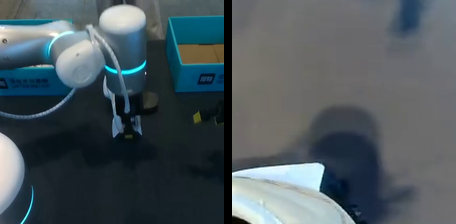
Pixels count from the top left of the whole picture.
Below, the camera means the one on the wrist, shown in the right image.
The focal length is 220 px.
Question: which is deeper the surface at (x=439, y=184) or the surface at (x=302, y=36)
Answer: The surface at (x=302, y=36) sits farther back.

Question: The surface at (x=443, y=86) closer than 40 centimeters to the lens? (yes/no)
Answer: Yes.

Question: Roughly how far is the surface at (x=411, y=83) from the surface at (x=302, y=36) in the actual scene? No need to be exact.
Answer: It's about 13 centimeters.

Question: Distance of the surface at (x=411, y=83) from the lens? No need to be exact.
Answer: 23 centimeters, roughly.

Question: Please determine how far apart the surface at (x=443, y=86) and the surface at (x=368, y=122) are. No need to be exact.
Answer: Roughly 10 centimeters in a straight line.

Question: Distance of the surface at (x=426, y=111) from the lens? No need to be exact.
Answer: It's about 22 centimeters away.

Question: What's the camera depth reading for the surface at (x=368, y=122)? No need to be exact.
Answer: 22 centimeters.

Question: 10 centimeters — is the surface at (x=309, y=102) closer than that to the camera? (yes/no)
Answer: No.

